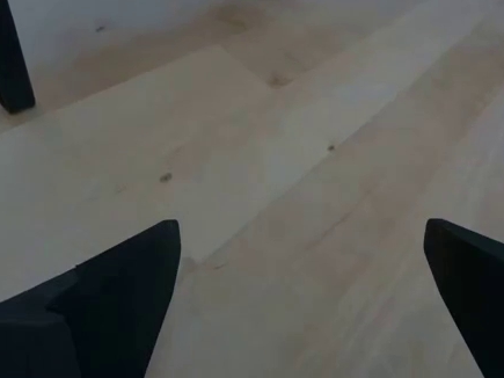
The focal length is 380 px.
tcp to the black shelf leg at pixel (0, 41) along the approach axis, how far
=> 43 mm
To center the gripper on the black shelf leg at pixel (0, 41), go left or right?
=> Left
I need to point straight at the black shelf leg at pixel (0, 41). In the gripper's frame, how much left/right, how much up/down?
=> 106 mm to the left and 54 mm up
